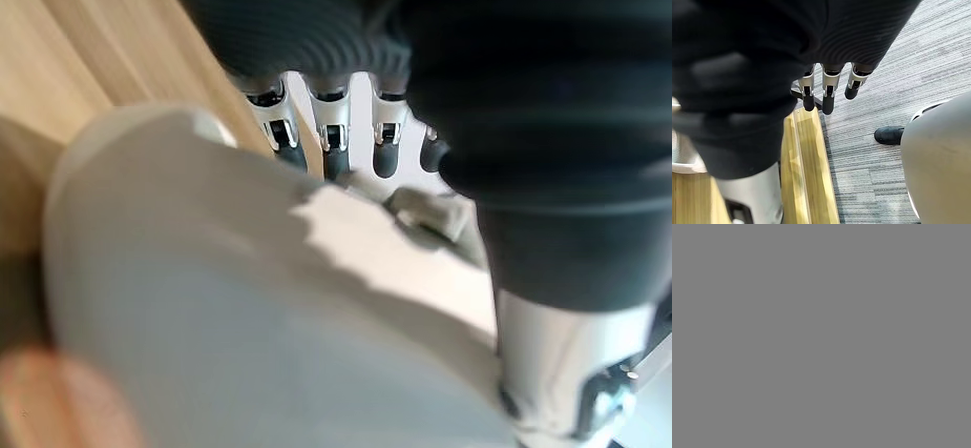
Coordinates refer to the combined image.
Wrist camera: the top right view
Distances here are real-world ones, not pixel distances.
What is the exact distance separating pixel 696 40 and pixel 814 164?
50.7cm

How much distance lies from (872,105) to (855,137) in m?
0.138

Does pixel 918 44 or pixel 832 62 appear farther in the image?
pixel 918 44

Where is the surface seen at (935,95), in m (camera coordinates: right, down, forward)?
(0.382, -0.075, 0.455)

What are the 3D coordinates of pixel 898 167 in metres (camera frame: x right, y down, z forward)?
(0.273, 0.169, 0.478)

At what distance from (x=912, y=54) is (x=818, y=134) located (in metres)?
0.445

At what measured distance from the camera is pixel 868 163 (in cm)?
52.0

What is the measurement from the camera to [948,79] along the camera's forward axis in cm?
44.5

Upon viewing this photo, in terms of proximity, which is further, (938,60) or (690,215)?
(938,60)

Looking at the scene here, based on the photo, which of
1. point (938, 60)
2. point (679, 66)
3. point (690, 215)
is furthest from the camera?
point (938, 60)

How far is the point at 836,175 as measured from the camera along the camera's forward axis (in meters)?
0.566

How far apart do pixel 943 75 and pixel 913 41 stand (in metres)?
0.163

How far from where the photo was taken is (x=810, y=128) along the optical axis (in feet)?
1.763

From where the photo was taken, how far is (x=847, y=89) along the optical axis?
0.510ft

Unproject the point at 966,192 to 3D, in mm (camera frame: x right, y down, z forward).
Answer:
(100, 50, 92)

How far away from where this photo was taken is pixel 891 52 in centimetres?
53.7

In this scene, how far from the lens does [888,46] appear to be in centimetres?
7.2

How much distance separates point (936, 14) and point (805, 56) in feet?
2.301

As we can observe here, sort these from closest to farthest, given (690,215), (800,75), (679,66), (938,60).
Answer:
(679,66) < (800,75) < (690,215) < (938,60)

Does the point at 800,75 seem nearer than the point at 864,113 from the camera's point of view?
Yes

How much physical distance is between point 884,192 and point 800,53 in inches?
22.52

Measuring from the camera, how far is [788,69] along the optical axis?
0.047 meters

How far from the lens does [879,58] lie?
0.080m
